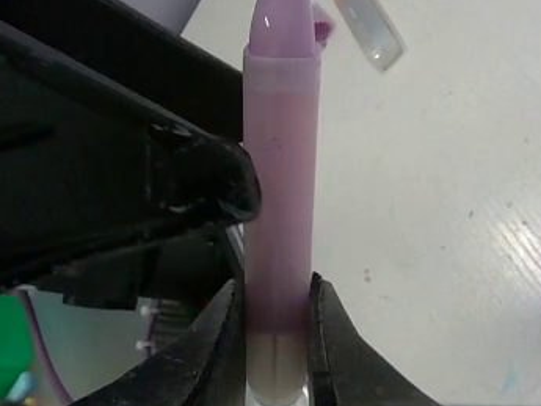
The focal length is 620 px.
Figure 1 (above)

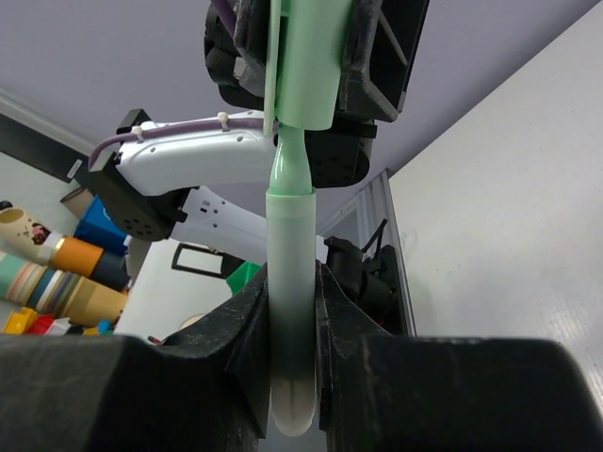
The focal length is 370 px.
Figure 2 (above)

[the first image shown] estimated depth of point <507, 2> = 14.2 in.
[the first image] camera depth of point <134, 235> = 4.2 in.
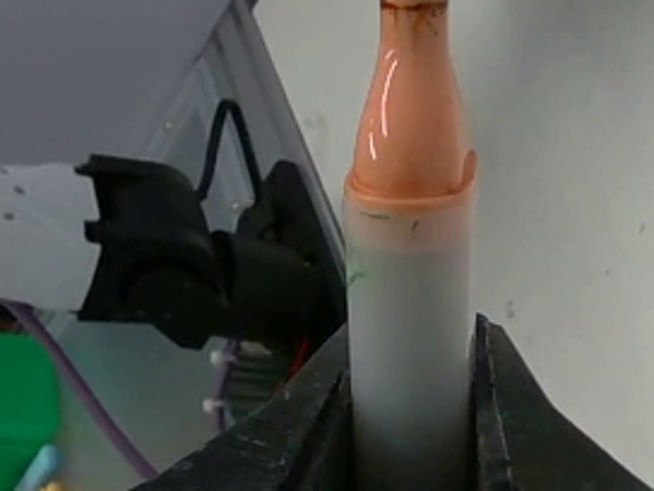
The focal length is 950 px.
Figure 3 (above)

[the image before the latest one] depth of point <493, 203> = 19.8 in.
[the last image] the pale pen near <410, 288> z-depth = 4.1 in.
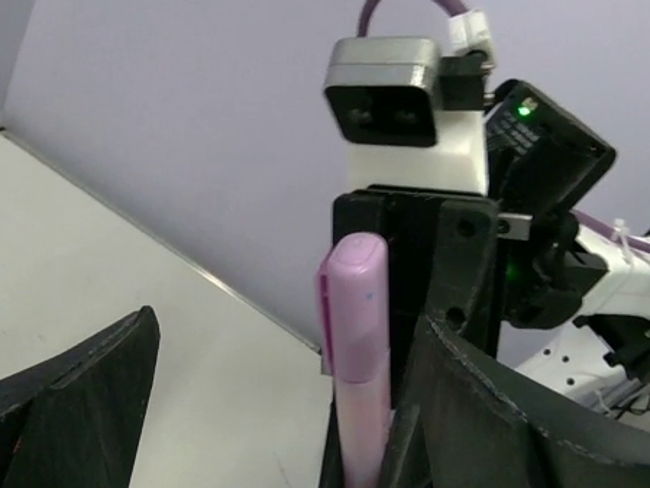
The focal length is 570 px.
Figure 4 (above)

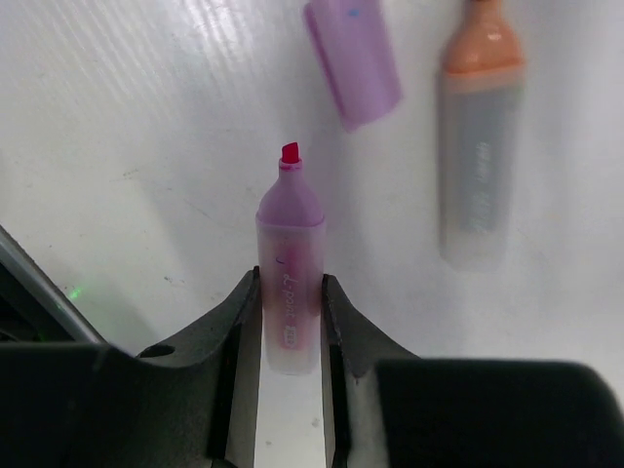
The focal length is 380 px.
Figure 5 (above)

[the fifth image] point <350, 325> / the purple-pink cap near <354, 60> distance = 2.8 in.
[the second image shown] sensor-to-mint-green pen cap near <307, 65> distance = 3.4 in.
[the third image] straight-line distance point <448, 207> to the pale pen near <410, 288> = 0.4 in.
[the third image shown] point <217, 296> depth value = 20.8 in.
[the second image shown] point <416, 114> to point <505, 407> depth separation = 25.2 in.
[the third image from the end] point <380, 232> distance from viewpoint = 4.0 in.
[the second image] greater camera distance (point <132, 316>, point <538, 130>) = Point <132, 316>.
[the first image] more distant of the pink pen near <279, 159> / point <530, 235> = Point <530, 235>.
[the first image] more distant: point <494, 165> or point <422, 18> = Point <422, 18>.
